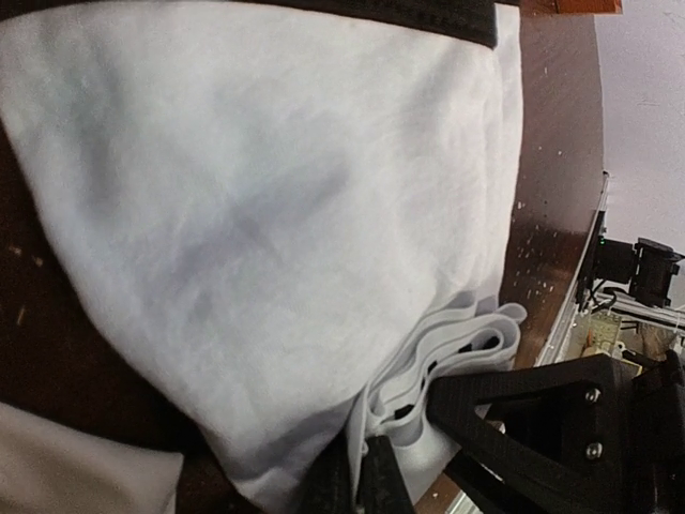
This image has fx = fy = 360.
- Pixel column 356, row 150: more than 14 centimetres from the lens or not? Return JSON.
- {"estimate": false}
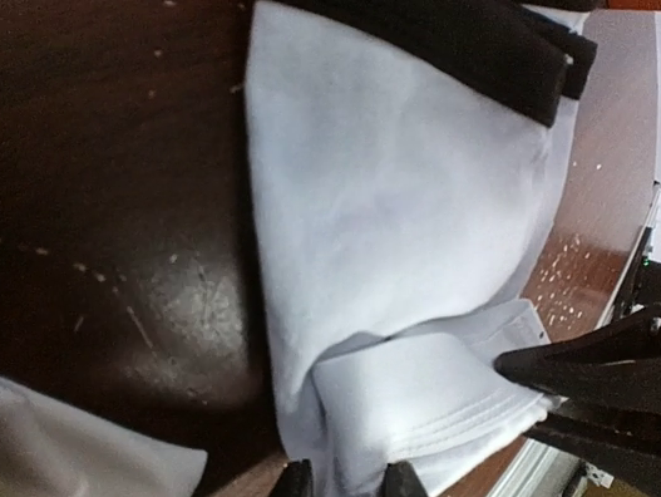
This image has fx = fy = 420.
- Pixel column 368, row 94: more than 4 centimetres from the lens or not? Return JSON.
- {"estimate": true}
